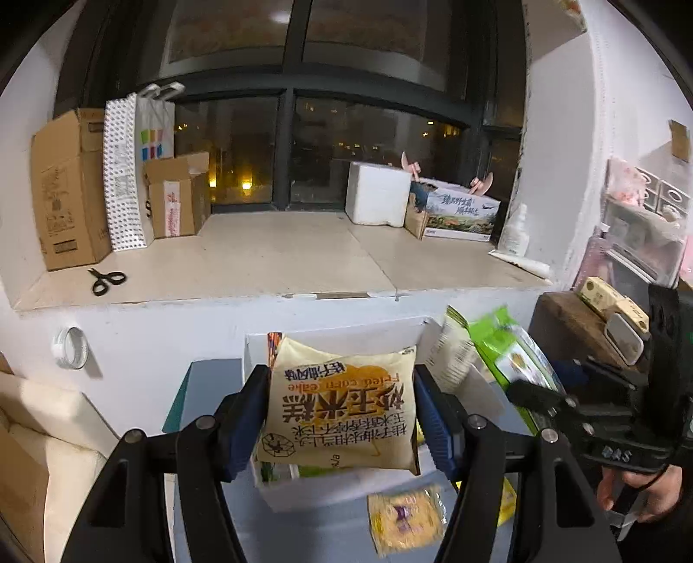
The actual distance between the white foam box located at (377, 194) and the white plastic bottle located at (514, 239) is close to 45.1 centimeters.
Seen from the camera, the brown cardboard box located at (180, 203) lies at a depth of 54.8 centimeters.
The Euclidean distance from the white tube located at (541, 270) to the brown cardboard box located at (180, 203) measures 99.2 centimeters.
